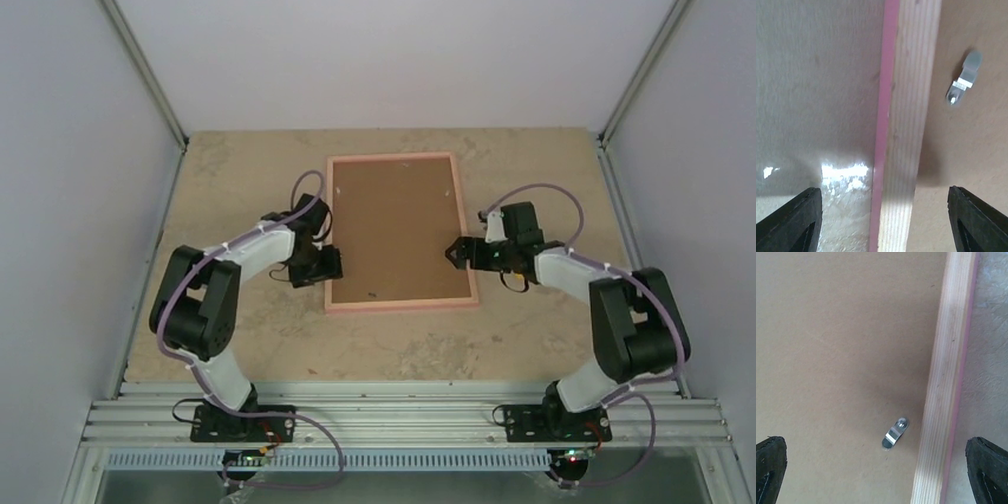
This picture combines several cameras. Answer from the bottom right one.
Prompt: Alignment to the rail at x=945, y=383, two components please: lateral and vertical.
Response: Move 4.1 centimetres to the right and 1.5 centimetres up to align with the rail at x=945, y=383.

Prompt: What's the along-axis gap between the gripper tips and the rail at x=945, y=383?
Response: Around 3.8 centimetres to go.

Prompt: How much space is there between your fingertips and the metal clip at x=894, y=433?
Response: 4.1 centimetres in a straight line.

